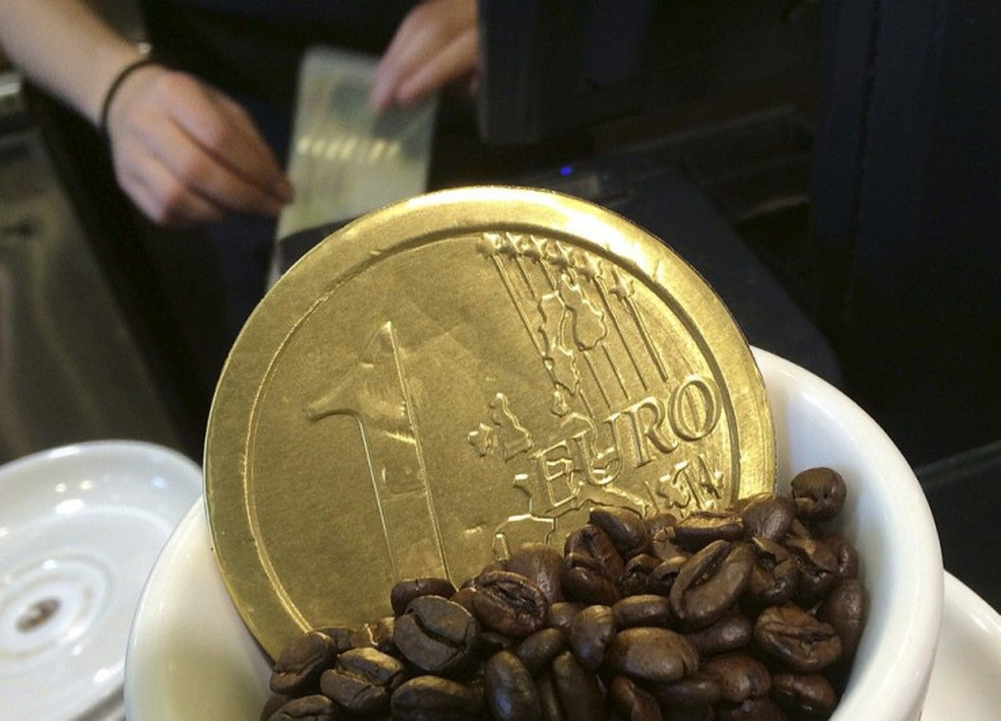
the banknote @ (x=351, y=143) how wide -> 6.8cm
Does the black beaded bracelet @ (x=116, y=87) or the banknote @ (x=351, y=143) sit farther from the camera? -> the black beaded bracelet
